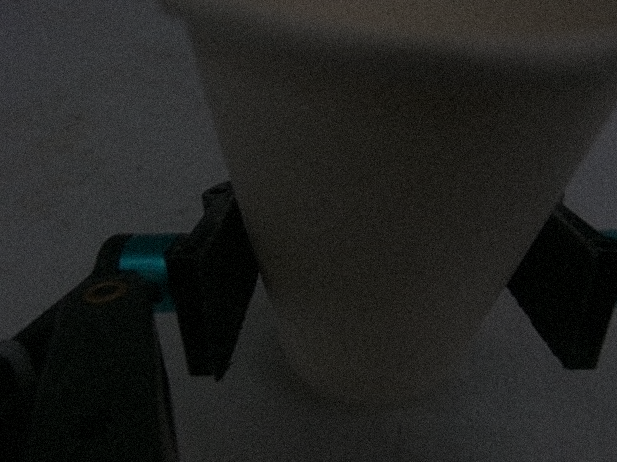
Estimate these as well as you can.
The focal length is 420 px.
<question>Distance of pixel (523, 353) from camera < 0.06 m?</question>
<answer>no</answer>
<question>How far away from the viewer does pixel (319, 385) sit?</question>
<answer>approximately 0.112 m</answer>
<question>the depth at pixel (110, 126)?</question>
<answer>approximately 0.189 m</answer>
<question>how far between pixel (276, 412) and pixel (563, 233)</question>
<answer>approximately 0.082 m</answer>
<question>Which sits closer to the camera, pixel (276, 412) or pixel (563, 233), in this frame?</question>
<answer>pixel (563, 233)</answer>
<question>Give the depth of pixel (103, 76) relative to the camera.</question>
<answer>approximately 0.213 m</answer>
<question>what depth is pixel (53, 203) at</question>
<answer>approximately 0.164 m</answer>
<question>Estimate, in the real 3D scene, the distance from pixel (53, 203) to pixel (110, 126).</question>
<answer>approximately 0.044 m</answer>
